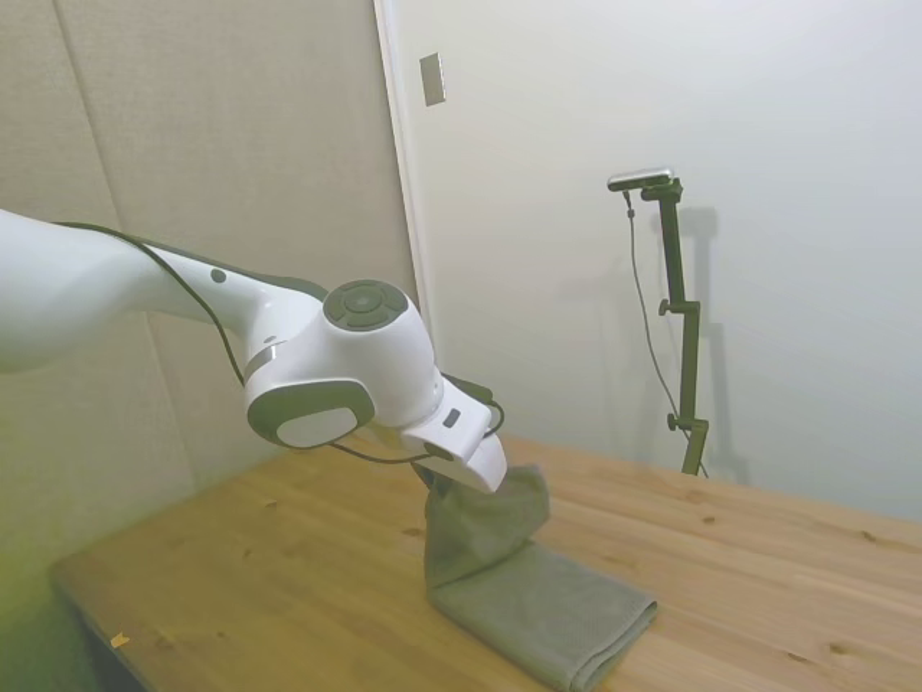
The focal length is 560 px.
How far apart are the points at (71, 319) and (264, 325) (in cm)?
17.0
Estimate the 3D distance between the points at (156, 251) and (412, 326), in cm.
22.5
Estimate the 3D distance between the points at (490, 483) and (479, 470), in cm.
3.1
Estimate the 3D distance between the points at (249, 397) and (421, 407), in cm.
15.5
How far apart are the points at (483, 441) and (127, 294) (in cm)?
34.4
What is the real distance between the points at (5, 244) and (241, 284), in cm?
19.7
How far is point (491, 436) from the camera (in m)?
0.584
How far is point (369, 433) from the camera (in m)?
0.663
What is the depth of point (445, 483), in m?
0.704
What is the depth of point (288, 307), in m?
0.541
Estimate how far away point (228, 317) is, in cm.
54.2
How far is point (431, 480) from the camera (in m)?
0.698
